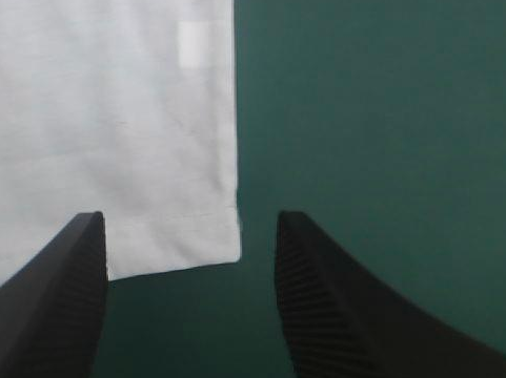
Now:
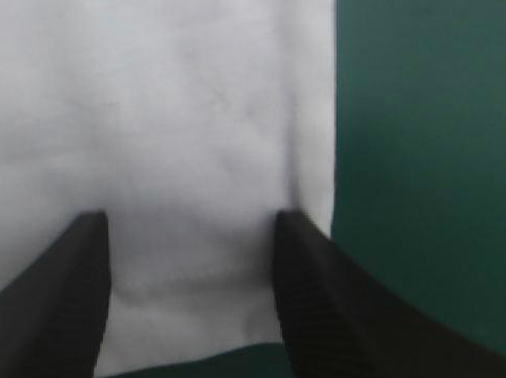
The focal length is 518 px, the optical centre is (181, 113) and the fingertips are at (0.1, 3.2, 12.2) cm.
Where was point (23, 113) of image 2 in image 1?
[74, 126]
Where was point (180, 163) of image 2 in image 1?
[155, 156]
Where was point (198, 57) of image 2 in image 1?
[167, 101]
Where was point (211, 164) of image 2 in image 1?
[172, 157]
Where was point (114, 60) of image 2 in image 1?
[125, 100]
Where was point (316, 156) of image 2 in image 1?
[226, 153]
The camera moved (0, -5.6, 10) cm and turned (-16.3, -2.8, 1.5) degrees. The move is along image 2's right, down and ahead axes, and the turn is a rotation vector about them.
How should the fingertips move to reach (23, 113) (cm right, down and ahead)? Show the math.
In image 1: (74, 126)
Lens distortion: small
With the camera's turn undone = (74, 126) rotated by (16.3, 2.8, -1.5) degrees = (96, -21)
Shift in y = -21 - 113 = -134 px
Pixels from centre = -21 - 113 = -134 px
Depth = (focal length * move down - pixels from centre * move ahead) / shift = (518 * (-5.6) - (-134) * 10) / (-134) = (-2900.8 - (-1340)) / (-134) = -1560.8 / (-134) = 11.6 cm
Right of the camera = (x - centre x) * depth / focal length = (23 - 181) * 11.6 / 518 = -3.5 cm
Down from the camera = (y - centre y) * depth / focal length = (113 - 113) * 11.6 / 518 = 0.0 cm
From the fingertips = (right, down, depth) - fingertips = (-3.5, 0.0, 11.6) - (0.1, 3.2, 12.2) = (-3.6, -3.2, -0.6) cm
Is that point where the fingertips would close? no
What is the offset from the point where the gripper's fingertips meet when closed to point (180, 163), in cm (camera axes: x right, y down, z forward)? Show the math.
In image 1: (155, 156)
Lens distortion: small
With the camera's turn undone = (155, 156) rotated by (16.3, 2.8, -1.5) degrees = (179, 7)
Shift in y = 7 - 163 = -156 px
Pixels from centre = 7 - 113 = -106 px
Depth = (focal length * move down - pixels from centre * move ahead) / shift = (518 * (-5.6) - (-106) * 10) / (-156) = (-2900.8 - (-1060)) / (-156) = -1840.8 / (-156) = 11.8 cm
Right of the camera = (x - centre x) * depth / focal length = (180 - 181) * 11.8 / 518 = 0.0 cm
Down from the camera = (y - centre y) * depth / focal length = (163 - 113) * 11.8 / 518 = 1.1 cm
From the fingertips = (right, down, depth) - fingertips = (0.0, 1.1, 11.8) - (0.1, 3.2, 12.2) = (-0.1, -2.1, -0.4) cm
Is that point where the fingertips would close? no
